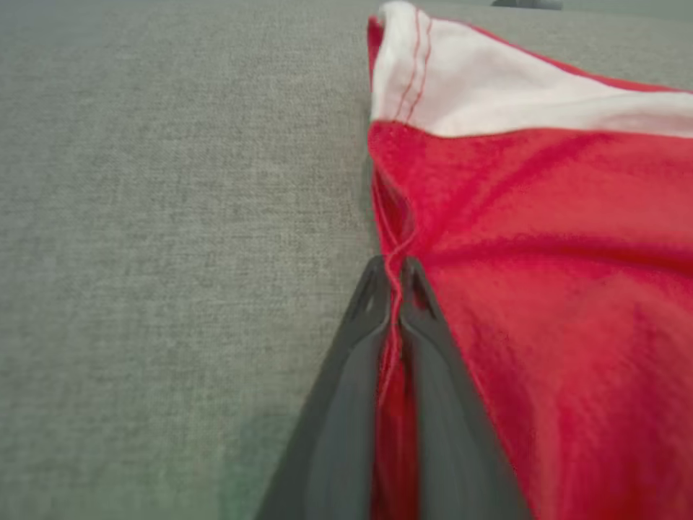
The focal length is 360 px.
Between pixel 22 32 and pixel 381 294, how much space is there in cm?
19.5

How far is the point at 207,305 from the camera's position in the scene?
3.65 inches

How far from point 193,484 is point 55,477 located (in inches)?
1.16

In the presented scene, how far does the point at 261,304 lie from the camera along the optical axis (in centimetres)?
9.3

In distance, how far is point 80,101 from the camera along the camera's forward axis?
0.418 feet

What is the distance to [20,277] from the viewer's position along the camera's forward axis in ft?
0.317

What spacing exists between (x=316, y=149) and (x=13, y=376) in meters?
0.098

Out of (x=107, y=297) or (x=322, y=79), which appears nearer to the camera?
(x=107, y=297)

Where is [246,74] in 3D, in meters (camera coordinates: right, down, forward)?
(-0.038, -0.071, 0.135)

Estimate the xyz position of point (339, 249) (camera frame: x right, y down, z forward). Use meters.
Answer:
(-0.002, -0.003, 0.099)

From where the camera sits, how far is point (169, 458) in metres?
0.078

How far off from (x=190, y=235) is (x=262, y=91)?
0.063 m

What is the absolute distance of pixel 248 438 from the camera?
80mm

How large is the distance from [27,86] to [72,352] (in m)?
0.110

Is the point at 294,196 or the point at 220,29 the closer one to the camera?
the point at 294,196

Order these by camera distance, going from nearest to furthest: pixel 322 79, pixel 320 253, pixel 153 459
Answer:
1. pixel 153 459
2. pixel 320 253
3. pixel 322 79

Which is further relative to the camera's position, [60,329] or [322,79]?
[322,79]

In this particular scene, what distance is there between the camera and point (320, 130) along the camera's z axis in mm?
120

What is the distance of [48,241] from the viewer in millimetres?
101

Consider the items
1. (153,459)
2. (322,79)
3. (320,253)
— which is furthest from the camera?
(322,79)

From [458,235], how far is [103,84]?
0.139 meters

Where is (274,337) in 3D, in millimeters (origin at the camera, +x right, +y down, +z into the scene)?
(-17, 19, 89)

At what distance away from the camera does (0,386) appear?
8.5cm
